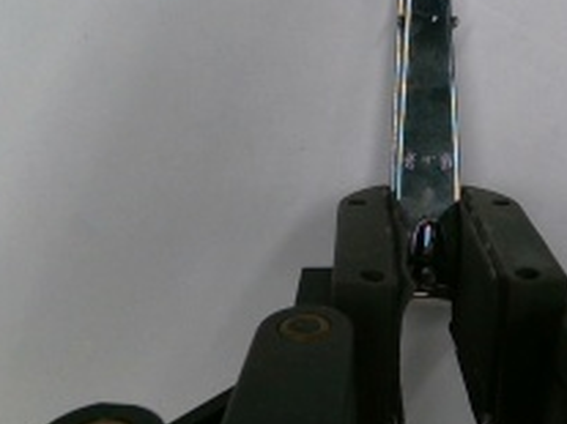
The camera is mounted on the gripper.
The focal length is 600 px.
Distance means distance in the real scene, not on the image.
point-to-point distance the point at [327, 414]–the point at [206, 222] - 0.063 meters.
depth at the point at [160, 359] - 0.116 meters.
lens-to-point at [327, 414] distance - 0.055 meters.
the point at [286, 250] depth from viewpoint - 0.111 meters.
the point at [89, 247] depth value - 0.116 meters.
the point at [431, 337] z-depth - 0.108 meters.
